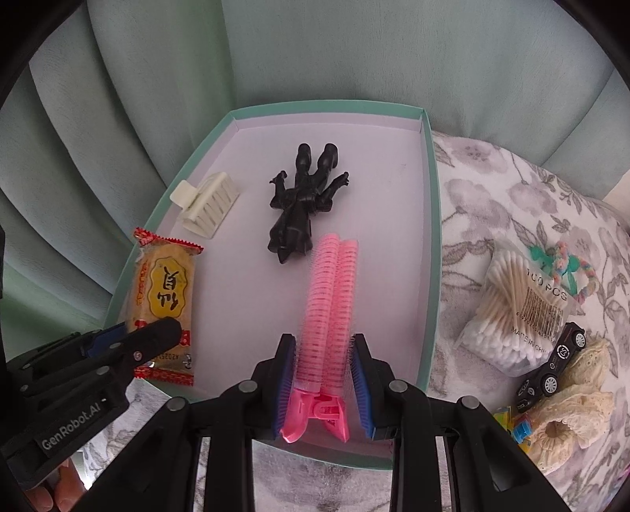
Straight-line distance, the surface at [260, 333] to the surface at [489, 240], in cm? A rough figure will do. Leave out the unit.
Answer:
18
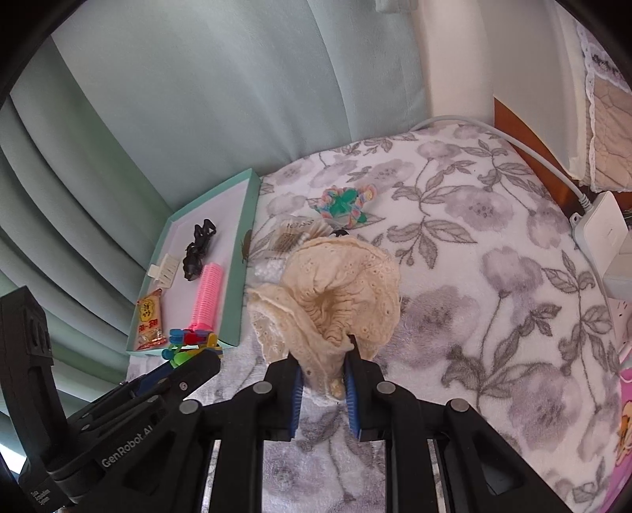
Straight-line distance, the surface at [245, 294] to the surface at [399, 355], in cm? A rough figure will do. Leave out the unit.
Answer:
18
